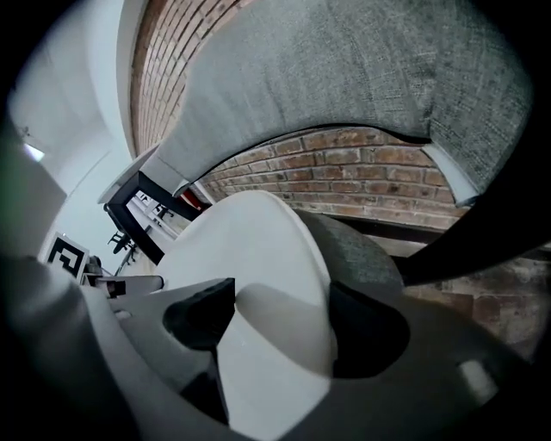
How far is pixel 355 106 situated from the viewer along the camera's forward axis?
3.69 inches

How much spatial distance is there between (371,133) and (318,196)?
0.31 meters

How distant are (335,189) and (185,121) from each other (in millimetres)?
500

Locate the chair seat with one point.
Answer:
(362, 257)

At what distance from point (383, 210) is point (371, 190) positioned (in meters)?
0.10

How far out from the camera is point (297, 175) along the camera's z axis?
0.50 meters

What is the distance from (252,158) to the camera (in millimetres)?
542

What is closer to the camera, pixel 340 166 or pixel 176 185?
pixel 176 185

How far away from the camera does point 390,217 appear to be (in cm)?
40.9

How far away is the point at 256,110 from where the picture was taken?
7.17 inches

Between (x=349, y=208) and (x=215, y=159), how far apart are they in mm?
501

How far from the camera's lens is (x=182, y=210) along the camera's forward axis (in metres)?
0.29

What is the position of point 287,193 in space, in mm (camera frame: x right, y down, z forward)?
(44, -118, 620)

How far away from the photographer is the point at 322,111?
13.0 cm

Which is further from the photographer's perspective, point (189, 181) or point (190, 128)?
point (189, 181)

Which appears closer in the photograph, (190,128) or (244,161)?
(190,128)

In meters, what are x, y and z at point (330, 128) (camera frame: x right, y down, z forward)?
(0.145, -0.248, 0.307)

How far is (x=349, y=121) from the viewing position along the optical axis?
113 millimetres
